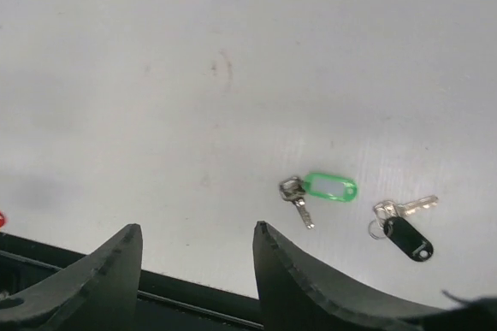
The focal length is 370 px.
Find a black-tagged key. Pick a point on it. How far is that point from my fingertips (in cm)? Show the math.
Where the fingertips would meet: at (196, 229), depth: about 14.9 cm
Black-tagged key: at (399, 231), depth: about 33.0 cm
Forward = object depth - fingertip depth = 33.0 - 14.9 = 18.1 cm
Right of the fingertips: about 18.1 cm
Down from the fingertips: about 2.3 cm
Total distance = sqrt(forward^2 + right^2 + down^2) = sqrt(18.1^2 + 18.1^2 + 2.3^2) = 25.7 cm
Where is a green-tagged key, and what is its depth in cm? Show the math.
Pixel: (331, 186)
Opposite edges: (304, 181), (357, 192)
Size in the image = sqrt((357 - 304)^2 + (192 - 181)^2) = 54 px
Actual size: about 4.9 cm
Distance = focal length * actual size / size in the image = 370 * 4.9 / 54 = 33.6 cm
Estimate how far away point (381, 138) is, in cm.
33.3
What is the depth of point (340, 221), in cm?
35.2
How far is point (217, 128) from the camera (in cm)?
38.6
